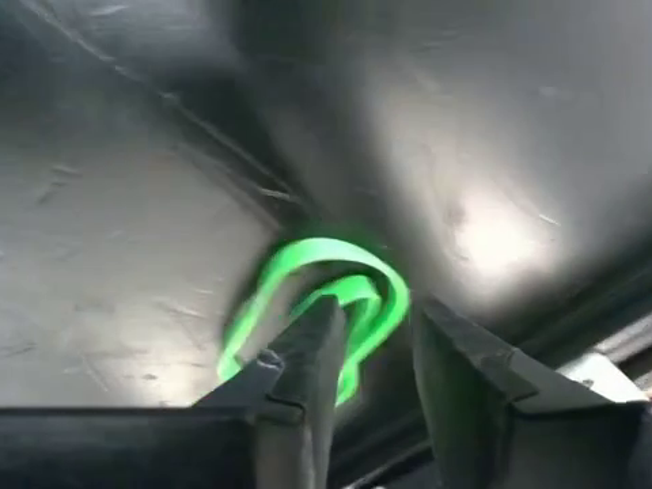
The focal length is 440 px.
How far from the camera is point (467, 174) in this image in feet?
0.334

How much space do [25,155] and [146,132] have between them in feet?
0.070

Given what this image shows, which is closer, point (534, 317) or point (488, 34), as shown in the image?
point (488, 34)

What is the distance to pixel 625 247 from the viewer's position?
13.4 cm

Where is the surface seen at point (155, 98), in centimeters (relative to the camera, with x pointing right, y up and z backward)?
(-2.9, 2.5, -7.7)

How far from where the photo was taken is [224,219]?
0.098 metres

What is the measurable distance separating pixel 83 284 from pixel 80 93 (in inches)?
1.82

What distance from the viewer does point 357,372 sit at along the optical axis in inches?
5.84

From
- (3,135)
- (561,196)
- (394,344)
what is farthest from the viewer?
(394,344)

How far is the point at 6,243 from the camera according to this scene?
0.091m

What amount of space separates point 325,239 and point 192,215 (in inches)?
1.20

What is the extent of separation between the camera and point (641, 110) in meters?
0.099

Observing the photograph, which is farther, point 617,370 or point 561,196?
point 617,370

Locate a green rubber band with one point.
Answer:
[318,291]

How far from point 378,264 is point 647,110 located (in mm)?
72

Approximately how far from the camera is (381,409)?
0.172 meters

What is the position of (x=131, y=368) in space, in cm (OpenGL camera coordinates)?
(-5.5, -3.5, -12.6)

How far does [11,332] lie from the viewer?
0.353 feet
